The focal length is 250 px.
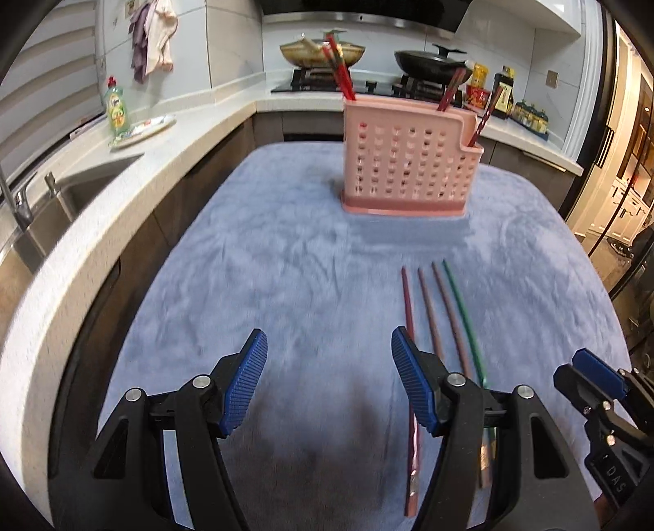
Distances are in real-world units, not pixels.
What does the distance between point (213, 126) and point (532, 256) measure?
0.62 meters

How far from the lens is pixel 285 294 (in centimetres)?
24.0

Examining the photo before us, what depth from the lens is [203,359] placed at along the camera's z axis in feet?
0.62

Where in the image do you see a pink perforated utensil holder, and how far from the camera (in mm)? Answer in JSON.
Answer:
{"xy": [409, 163], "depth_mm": 274}

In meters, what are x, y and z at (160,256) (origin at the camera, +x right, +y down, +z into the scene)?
(-0.270, -0.014, 0.341)

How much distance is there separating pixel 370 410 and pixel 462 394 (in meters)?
0.12

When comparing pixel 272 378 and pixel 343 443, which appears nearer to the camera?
pixel 343 443

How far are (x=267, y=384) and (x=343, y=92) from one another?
1.033ft

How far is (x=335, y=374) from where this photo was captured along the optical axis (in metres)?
0.19

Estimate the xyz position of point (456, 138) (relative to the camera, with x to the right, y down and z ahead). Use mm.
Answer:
(153, -150, 242)

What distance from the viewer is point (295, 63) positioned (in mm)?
694

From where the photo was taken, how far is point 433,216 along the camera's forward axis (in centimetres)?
32.5

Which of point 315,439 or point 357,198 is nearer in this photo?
point 315,439

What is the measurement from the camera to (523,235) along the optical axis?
1.005 feet

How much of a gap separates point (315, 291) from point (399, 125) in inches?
7.87

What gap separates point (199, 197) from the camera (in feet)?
1.44

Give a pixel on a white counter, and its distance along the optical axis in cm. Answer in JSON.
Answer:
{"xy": [122, 183], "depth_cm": 27.4}

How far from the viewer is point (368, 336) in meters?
0.21

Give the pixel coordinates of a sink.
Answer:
(61, 195)

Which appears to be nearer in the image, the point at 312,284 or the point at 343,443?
the point at 343,443
